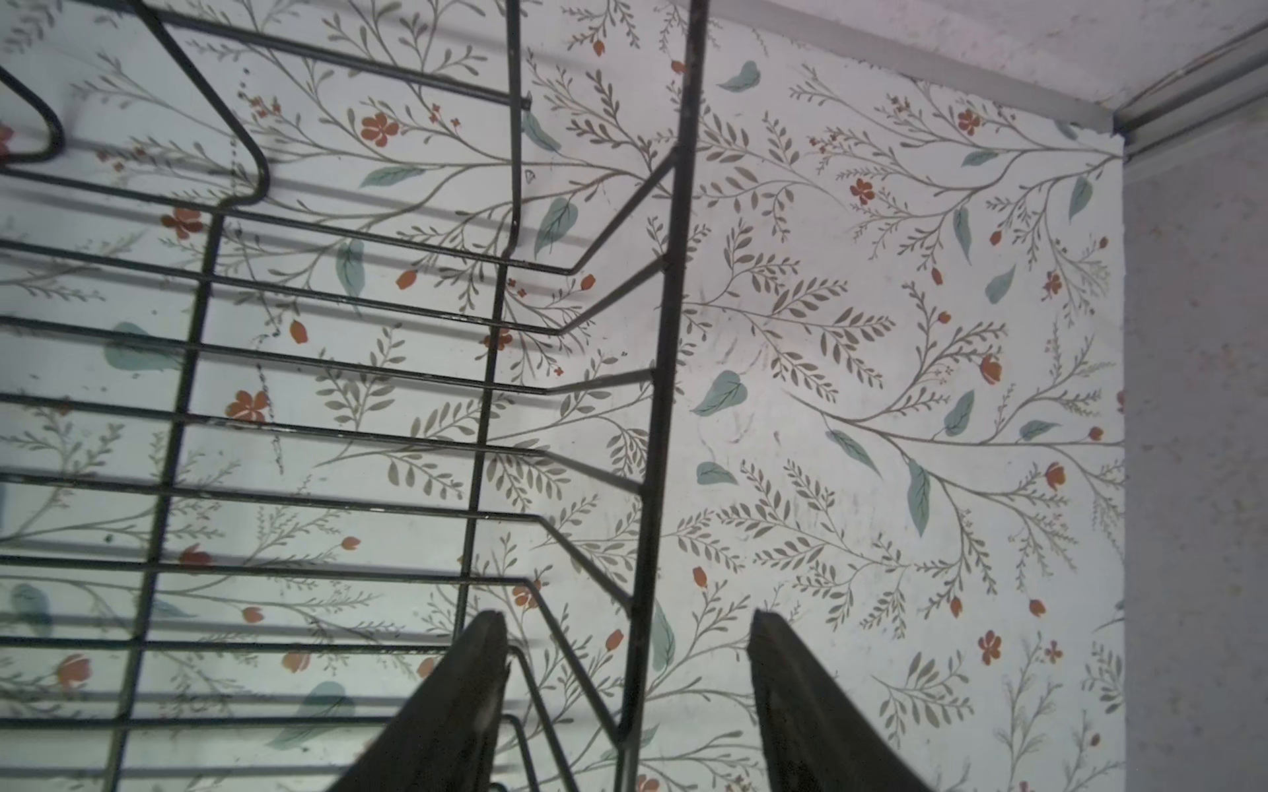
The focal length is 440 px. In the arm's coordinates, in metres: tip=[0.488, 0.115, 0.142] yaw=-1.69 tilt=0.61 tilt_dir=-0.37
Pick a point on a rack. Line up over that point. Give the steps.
Rack: at (623, 730)
Where the gripper would land: (622, 630)
Offset right in the image: about 0.000 m
Offset up in the image: about -0.019 m
Image right, in the arm's axes = (cos(yaw), sin(yaw)) = (cos(-1.69), sin(-1.69)) = (-0.119, -0.993)
Image up, in the arm's axes = (-sin(yaw), cos(yaw)) = (0.993, -0.119)
Move = offset right * image right + offset up * image up = 0.000 * (-0.119, -0.993) + (-0.019) * (0.993, -0.119) = (-0.019, 0.002) m
Goal = tip + move = (0.488, 0.115) + (-0.019, 0.002) = (0.469, 0.117) m
Length of the move = sqrt((-0.019)^2 + 0.002^2) = 0.019 m
Lined up already (within 0.02 m)? 0.019 < 0.02, so yes
